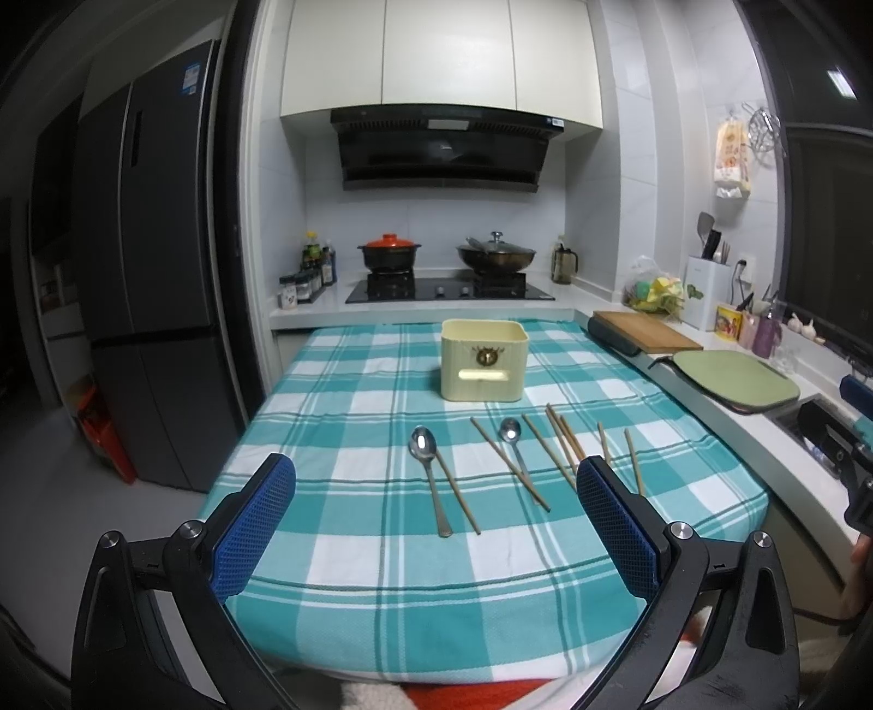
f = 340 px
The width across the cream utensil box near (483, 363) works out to 6 inches.
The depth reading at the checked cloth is 11 inches.
